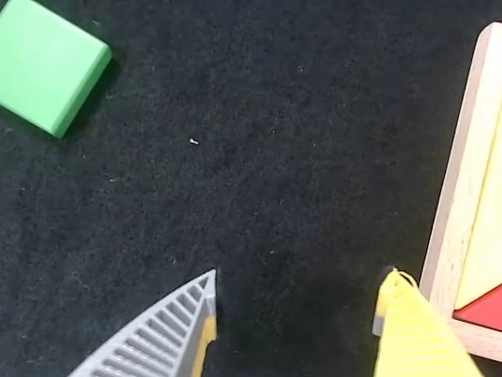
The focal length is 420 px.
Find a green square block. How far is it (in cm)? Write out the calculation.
Position in the image: (36, 64)
Edges: (9, 110), (63, 19)
Span in the image = √((63 - 9)² + (110 - 19)²) = 106 px
Physical span ≈ 3.6 cm
Distance = focal length × physical span / span in the image = 420 × 3.6 / 106 = 14.3 cm
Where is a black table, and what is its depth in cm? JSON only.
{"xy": [281, 140], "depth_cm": 15.6}
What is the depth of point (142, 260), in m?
0.148
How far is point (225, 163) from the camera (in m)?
0.153
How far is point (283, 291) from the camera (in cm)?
15.2
